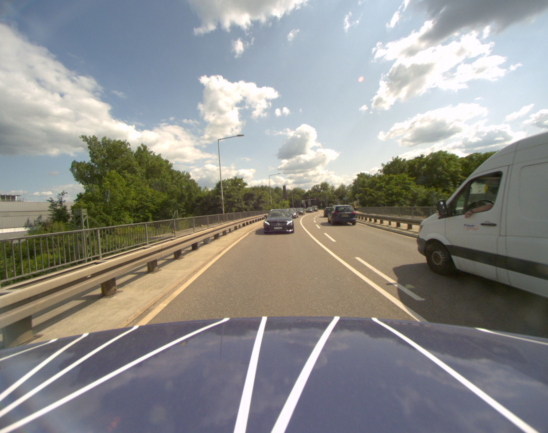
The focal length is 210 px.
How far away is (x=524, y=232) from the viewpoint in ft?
10.3

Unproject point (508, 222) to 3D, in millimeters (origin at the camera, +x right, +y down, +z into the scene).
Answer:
(3522, 85, 3387)

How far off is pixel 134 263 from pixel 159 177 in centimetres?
7259

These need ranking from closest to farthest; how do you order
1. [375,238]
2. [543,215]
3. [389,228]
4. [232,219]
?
[543,215], [375,238], [389,228], [232,219]

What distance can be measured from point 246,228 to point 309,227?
16.2ft

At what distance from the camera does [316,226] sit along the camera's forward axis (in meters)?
17.5

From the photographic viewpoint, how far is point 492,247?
3.59m

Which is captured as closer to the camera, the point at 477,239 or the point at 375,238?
the point at 477,239

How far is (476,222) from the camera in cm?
381

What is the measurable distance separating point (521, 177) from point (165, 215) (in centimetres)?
5587

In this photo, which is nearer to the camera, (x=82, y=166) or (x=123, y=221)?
(x=123, y=221)

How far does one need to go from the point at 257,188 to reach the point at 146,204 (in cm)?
2527

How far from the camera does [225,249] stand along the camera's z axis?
862 centimetres

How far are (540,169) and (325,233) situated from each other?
33.9ft

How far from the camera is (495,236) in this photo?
11.6ft

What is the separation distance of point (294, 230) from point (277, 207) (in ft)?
135

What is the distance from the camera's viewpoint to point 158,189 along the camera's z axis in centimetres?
5978

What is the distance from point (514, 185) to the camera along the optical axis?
3593mm

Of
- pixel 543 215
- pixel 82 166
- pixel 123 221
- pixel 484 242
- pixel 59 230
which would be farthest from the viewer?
pixel 82 166

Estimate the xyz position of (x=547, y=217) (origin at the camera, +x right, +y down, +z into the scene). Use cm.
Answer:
(348, 1, 290)

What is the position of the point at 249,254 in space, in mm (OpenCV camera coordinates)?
(-922, 1382, 7799)

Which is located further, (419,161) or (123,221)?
(419,161)

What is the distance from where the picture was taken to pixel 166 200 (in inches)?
2106
